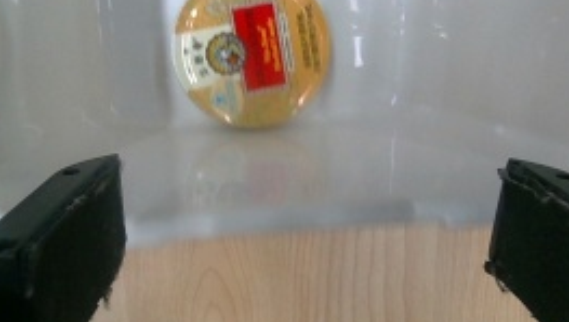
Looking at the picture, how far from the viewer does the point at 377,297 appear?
27.8 cm

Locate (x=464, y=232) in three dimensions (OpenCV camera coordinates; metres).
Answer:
(0.103, 0.041, 0.277)

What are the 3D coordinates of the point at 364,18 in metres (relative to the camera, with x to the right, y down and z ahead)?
(0.040, -0.072, 0.240)

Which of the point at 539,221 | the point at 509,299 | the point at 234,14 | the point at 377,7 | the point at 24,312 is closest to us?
the point at 24,312

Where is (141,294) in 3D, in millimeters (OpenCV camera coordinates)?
(-78, 73, 253)

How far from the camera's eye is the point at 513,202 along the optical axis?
9.2 centimetres

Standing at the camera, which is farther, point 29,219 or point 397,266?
point 397,266

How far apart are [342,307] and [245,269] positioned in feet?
0.21

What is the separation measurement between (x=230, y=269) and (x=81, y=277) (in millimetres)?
186

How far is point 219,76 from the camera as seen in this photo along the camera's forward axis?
211 millimetres

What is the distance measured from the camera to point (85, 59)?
21.8 centimetres

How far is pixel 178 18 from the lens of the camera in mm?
206

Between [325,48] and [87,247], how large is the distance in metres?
0.16

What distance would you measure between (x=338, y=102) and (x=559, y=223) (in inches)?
6.75

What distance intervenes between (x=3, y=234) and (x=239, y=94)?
0.16 meters

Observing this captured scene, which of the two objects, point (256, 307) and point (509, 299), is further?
point (509, 299)

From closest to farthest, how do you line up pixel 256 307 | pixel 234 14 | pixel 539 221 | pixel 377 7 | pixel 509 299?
pixel 539 221 < pixel 234 14 < pixel 377 7 < pixel 256 307 < pixel 509 299

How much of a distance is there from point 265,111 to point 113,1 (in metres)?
0.09

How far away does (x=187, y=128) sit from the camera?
23.5 centimetres

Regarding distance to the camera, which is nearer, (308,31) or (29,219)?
(29,219)

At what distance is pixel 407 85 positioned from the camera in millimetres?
246

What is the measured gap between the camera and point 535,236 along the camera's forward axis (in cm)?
8.7

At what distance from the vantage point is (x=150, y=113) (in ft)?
0.77
